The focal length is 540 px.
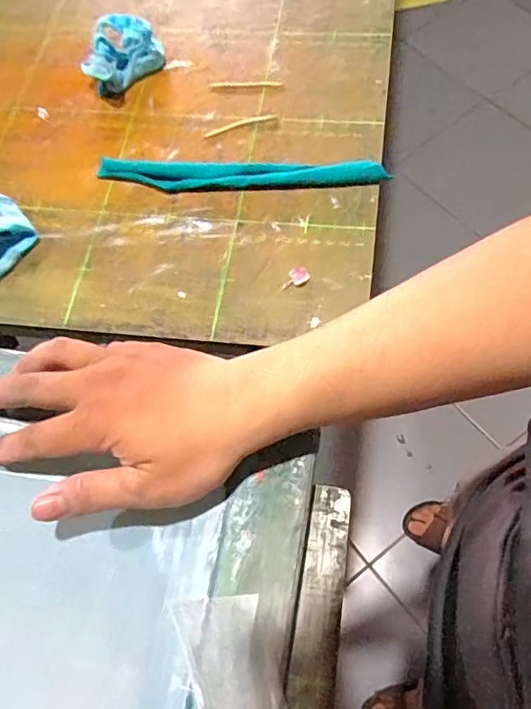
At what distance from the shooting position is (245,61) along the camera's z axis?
0.466 m

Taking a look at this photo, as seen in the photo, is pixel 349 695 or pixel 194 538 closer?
pixel 194 538

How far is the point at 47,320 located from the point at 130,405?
0.513 feet

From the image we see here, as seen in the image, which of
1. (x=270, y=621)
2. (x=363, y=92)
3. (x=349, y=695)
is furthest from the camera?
(x=349, y=695)

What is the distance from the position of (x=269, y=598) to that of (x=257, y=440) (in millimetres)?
77

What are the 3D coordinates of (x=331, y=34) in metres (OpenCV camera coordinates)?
(0.056, -0.265, 0.475)

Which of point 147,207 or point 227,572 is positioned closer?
point 227,572

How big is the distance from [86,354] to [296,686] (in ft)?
0.644

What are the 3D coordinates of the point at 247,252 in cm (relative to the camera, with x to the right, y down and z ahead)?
(-1.1, -6.9, 38.2)

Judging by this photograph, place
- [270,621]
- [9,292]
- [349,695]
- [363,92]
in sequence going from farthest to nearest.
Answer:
1. [349,695]
2. [363,92]
3. [9,292]
4. [270,621]

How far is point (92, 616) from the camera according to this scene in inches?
9.97

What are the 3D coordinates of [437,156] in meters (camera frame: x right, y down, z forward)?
(0.546, -0.619, 1.747)

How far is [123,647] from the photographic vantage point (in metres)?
0.246

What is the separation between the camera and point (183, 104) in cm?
45.3

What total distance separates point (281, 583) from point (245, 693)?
50mm

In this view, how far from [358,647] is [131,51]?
3.409 feet

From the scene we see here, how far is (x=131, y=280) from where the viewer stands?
0.379 meters

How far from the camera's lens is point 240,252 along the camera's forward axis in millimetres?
383

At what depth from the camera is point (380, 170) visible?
387 mm

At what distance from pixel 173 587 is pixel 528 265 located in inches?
8.74

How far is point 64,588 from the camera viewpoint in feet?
0.851

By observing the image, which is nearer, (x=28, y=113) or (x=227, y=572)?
(x=227, y=572)

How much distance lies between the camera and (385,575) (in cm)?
109.2
